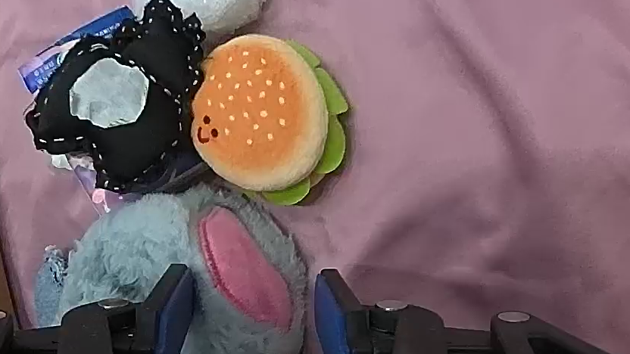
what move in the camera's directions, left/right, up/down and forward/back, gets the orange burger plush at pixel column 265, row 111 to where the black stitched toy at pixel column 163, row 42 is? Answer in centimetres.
left: 3.5 centimetres, up: 2.5 centimetres and forward: 1.2 centimetres

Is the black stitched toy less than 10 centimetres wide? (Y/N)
Y

